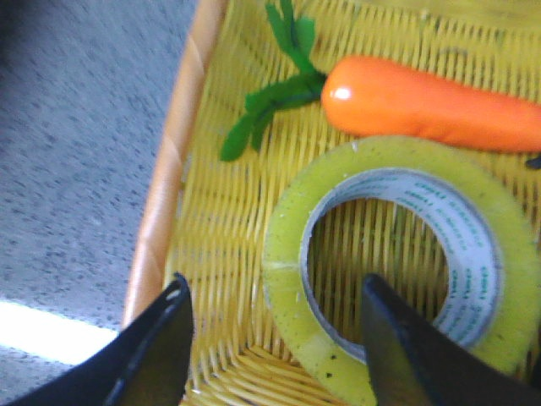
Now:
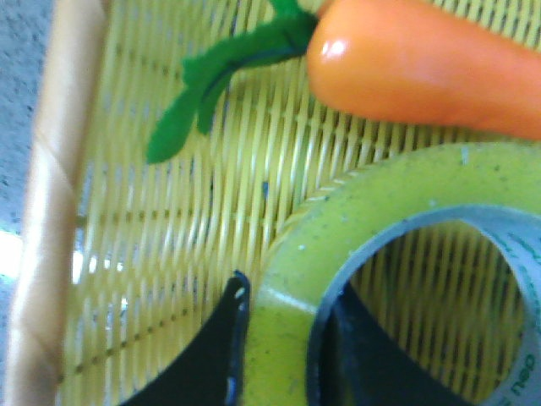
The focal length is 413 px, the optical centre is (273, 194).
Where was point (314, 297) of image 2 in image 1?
moved
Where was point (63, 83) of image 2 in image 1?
[181, 105]
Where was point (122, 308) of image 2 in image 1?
[200, 254]
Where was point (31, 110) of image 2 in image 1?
[144, 142]
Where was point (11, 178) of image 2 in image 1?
[127, 185]
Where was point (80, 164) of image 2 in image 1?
[185, 150]
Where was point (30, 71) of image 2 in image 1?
[145, 118]
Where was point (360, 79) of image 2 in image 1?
[356, 110]
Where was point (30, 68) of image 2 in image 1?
[145, 117]
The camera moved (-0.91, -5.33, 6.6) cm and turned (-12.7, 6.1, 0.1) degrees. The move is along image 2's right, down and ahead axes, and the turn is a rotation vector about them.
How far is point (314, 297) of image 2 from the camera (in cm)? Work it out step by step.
Match in image 1: it moved, so can't triangulate
Estimated depth ≈ 8.7 cm
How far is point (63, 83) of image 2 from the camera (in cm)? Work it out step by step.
Match in image 1: (181, 105)
Lens distortion: small
With the camera's turn undone = (181, 105) rotated by (12.7, -6.1, -0.1) degrees = (124, -2)
Shift in y = -2 − 83 = -85 px
Pixels from centre = -2 − 194 = -196 px
Depth = (focal length × move down − pixels from centre × move ahead) / shift = (413 × (-5.33) − (-196) × 6.6) / (-85) = (-2201.29 − (-1293.6)) / (-85) = -907.69 / (-85) = 10.7 cm
